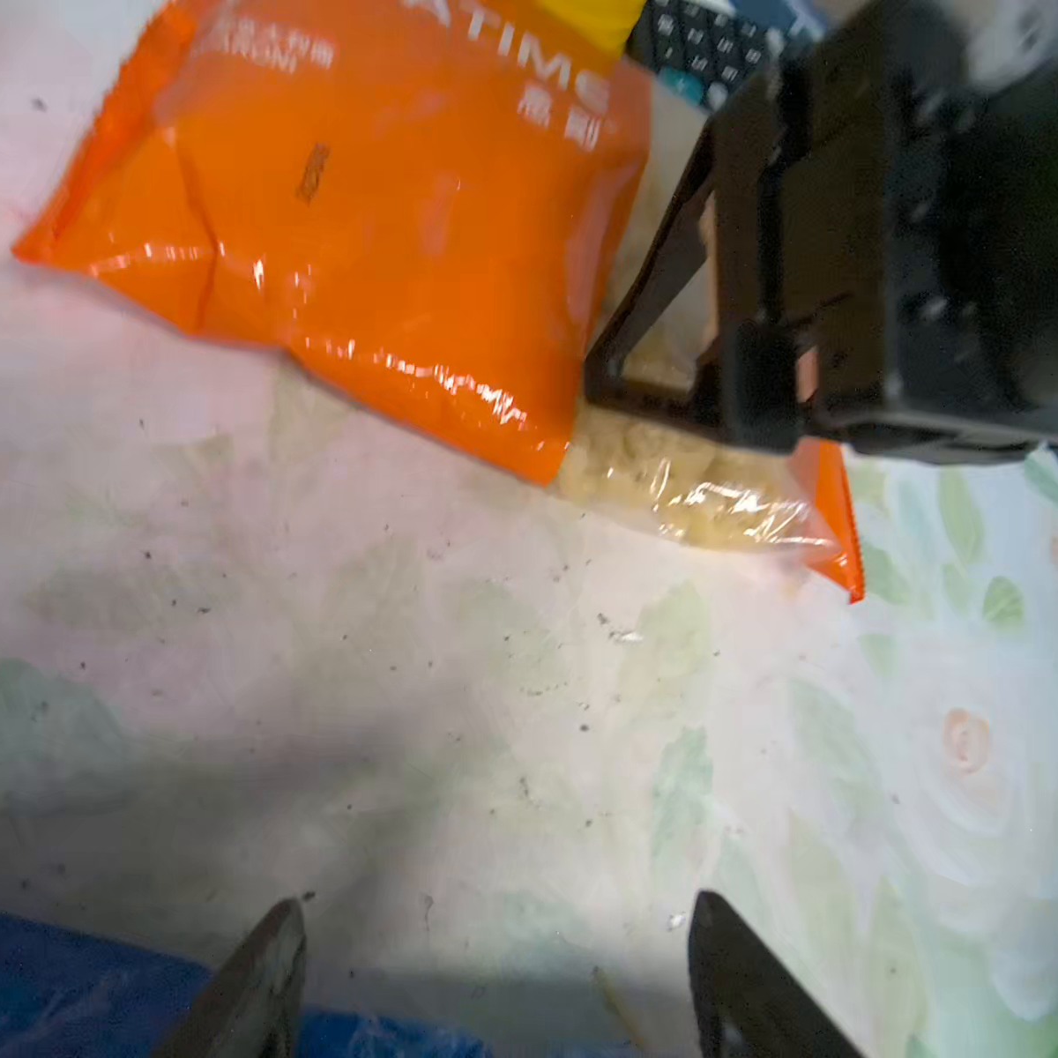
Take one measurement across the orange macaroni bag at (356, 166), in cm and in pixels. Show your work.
Physical size ≈ 14.4 cm
Edge pixels: (124, 67), (607, 274)
Size in pixels = √((607 − 124)² + (274 − 67)²) = 525 px
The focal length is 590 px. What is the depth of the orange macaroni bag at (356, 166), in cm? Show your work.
Depth = focal length × physical size / size in pixels = 590 × 14.4 / 525 = 16.2 cm
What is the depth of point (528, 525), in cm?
19.5
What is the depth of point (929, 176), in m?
0.095
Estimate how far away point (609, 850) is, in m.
0.170
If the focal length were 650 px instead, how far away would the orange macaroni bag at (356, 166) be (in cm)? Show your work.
Depth = focal length × physical size / size in pixels = 650 × 14.4 / 525 = 17.8 cm
